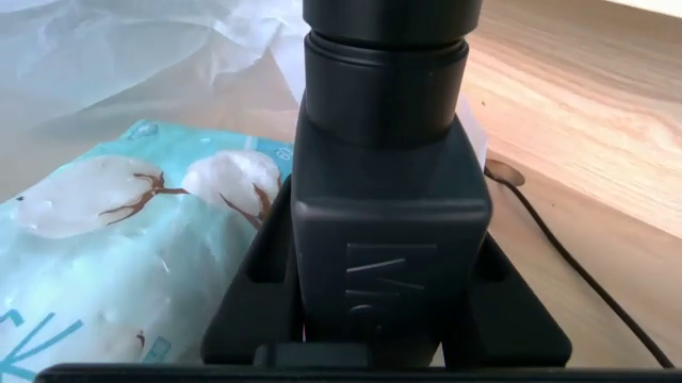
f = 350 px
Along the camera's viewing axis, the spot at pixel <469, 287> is 79 millimeters out.
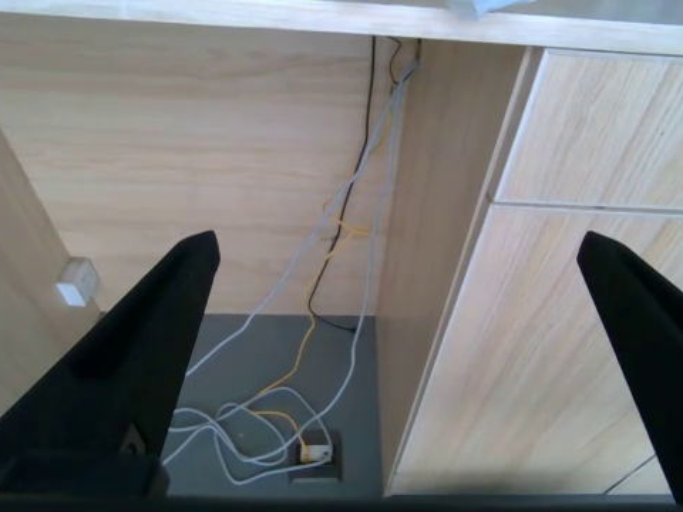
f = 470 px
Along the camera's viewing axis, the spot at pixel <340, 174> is 918 millimeters out.
